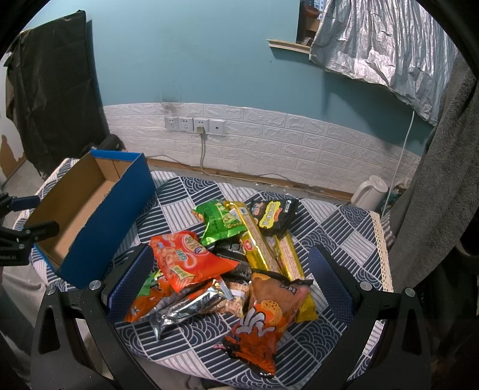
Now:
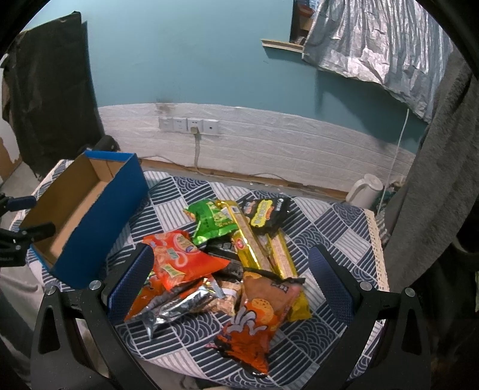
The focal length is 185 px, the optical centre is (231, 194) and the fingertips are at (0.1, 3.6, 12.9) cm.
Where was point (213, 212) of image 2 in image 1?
[222, 213]
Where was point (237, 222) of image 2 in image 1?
[246, 224]
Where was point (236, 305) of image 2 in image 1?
[244, 306]
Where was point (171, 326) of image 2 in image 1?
[179, 327]
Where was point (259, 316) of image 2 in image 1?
[268, 318]
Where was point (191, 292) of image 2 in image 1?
[200, 293]
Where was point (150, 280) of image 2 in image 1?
[158, 281]
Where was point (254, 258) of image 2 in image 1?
[262, 260]
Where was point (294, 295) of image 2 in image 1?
[302, 297]
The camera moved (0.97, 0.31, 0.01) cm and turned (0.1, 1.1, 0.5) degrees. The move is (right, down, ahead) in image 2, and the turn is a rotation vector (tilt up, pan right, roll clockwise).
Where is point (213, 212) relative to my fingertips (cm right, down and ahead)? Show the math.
In image 1: (222, 213)
Lens distortion: small
With the camera's turn undone = (222, 213) rotated by (-0.1, -1.1, -0.5) degrees = (219, 213)
Parallax in x = 219 - 213 = 6 px, too small to triangulate
Depth by eye: about 33.1 cm
Right of the camera = (x - centre x) * depth / focal length = (213 - 231) * 33.1 / 185 = -3.2 cm
Down from the camera = (y - centre y) * depth / focal length = (212 - 194) * 33.1 / 185 = 3.2 cm
From the fingertips = (right, down, depth) - fingertips = (-3.2, 3.2, 33.1) - (0.1, 3.6, 12.9) = (-3.3, -0.4, 20.2) cm
Would the fingertips close on that exact spot? no
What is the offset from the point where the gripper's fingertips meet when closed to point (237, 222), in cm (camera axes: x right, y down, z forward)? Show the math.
In image 1: (246, 224)
Lens distortion: small
With the camera's turn undone = (246, 224) rotated by (-0.1, -1.1, -0.5) degrees = (243, 224)
Parallax in x = 243 - 237 = 6 px, too small to triangulate
Depth by eye: about 33.4 cm
Right of the camera = (x - centre x) * depth / focal length = (237 - 231) * 33.4 / 185 = 1.1 cm
Down from the camera = (y - centre y) * depth / focal length = (222 - 194) * 33.4 / 185 = 5.1 cm
From the fingertips = (right, down, depth) - fingertips = (1.1, 5.1, 33.4) - (0.1, 3.6, 12.9) = (1.0, 1.5, 20.5) cm
Would the fingertips close on that exact spot? no
